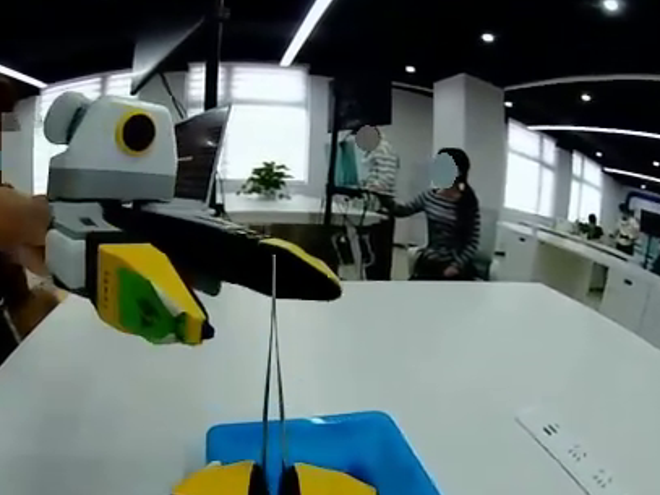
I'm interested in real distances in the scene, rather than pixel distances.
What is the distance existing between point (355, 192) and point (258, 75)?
3.087 m

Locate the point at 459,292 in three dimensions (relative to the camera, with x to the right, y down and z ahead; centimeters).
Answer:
(27.9, 8.7, 69.1)

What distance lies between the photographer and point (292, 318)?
483mm

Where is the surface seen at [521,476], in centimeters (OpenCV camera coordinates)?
(17.1, 17.6, 20.5)

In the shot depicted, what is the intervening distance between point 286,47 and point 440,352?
430.9 cm

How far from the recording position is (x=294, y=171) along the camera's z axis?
4.286m

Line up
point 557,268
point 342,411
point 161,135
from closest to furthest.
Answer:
1. point 161,135
2. point 342,411
3. point 557,268

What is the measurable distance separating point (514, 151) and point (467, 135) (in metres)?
1.586

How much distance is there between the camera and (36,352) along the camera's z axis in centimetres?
29.2

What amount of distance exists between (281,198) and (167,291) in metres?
3.017

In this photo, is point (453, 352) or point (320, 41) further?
point (320, 41)

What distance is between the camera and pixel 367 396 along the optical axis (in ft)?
1.025

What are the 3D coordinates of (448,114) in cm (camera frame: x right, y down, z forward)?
(150.7, -170.1, 390.1)

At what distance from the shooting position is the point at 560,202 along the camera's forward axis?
5068 millimetres

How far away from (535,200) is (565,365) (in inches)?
217.03

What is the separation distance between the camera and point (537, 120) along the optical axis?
14.985 ft

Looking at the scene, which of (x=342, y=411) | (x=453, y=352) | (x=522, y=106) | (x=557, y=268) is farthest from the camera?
(x=522, y=106)

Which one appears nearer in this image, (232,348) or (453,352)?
(232,348)

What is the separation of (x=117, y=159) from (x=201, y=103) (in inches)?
168.31

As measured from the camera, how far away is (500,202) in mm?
3973

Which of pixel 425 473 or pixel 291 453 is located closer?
pixel 425 473

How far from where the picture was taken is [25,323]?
594 mm

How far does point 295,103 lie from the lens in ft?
13.606
